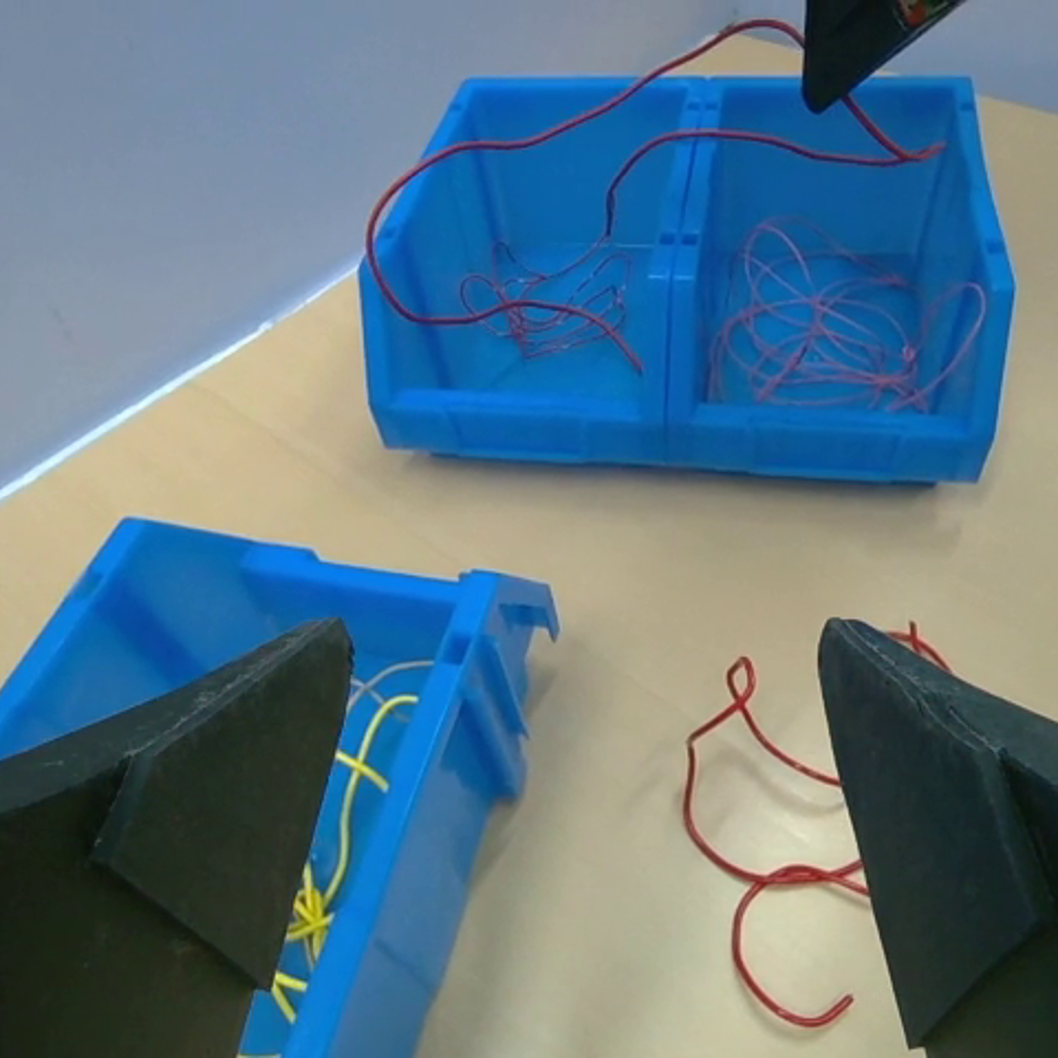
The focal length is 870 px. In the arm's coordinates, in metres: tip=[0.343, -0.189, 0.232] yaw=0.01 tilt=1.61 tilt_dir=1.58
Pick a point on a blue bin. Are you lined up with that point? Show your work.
Blue bin: pixel (173, 600)
Where the gripper would land if lowered vertically: (658, 974)
Offset right in the picture: about -0.185 m
Offset up in the picture: about 0.121 m
Picture right, in the arm's axes = (cos(yaw), sin(yaw)) = (cos(0.01), sin(0.01)) = (1.000, 0.010)
Picture up, in the arm's axes = (-sin(yaw), cos(yaw)) = (-0.010, 1.000)
Move = offset right * picture right + offset up * picture up = -0.185 * (1.000, 0.010) + 0.121 * (-0.010, 1.000) = (-0.186, 0.119) m
New position = tip + move = (0.343, -0.189) + (-0.186, 0.119) = (0.157, -0.070) m
Distance to move = sqrt((-0.186)^2 + 0.119^2) = 0.221 m
Lined up (within 0.02 m)? 0.221 >= 0.02, so no
